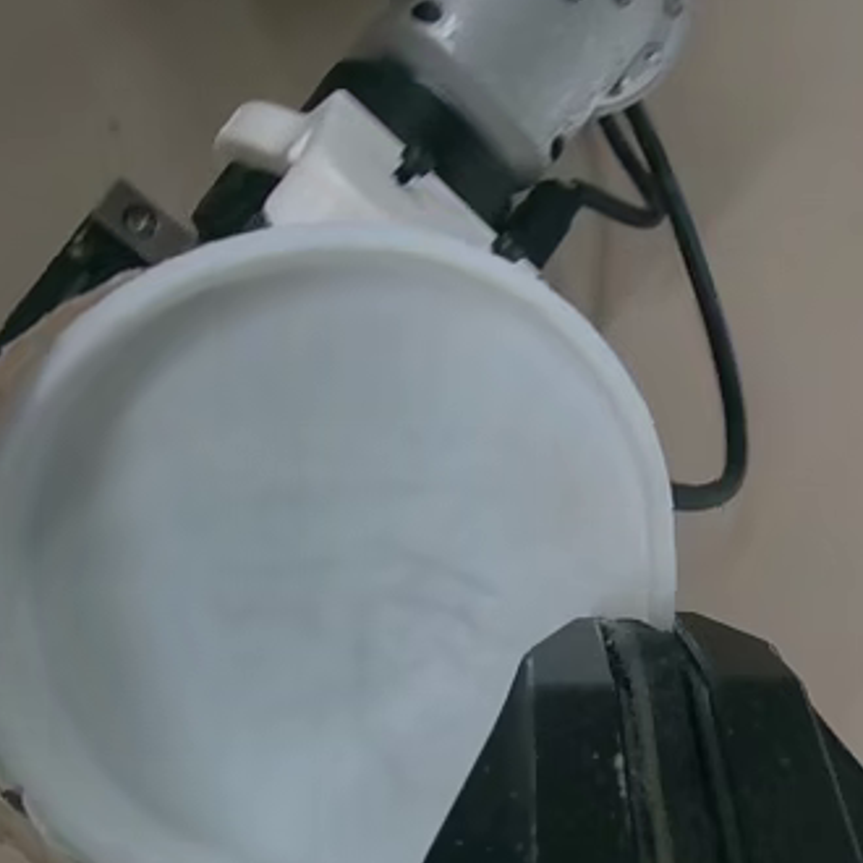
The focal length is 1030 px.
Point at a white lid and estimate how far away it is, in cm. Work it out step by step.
Location: (283, 508)
Edge pixels: (54, 841), (536, 279)
Span in pixels = √((536 - 54)² + (841 - 279)²) = 740 px
Physical span ≈ 6.7 cm
Distance = focal length · physical span / span in pixels = 1030 · 6.7 / 740 = 9.3 cm
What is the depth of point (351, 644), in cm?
10.5
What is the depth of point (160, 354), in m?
0.088
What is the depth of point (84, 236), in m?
0.205
